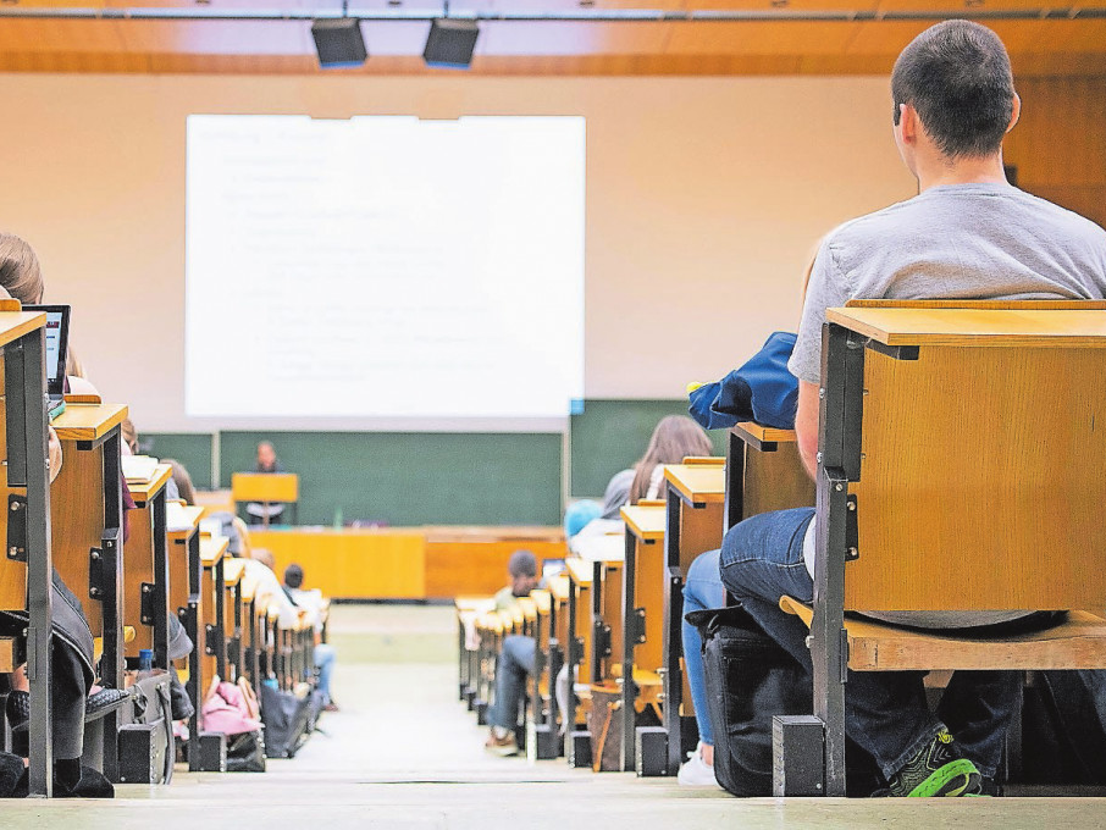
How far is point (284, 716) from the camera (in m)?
5.730
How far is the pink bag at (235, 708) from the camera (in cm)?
406.6
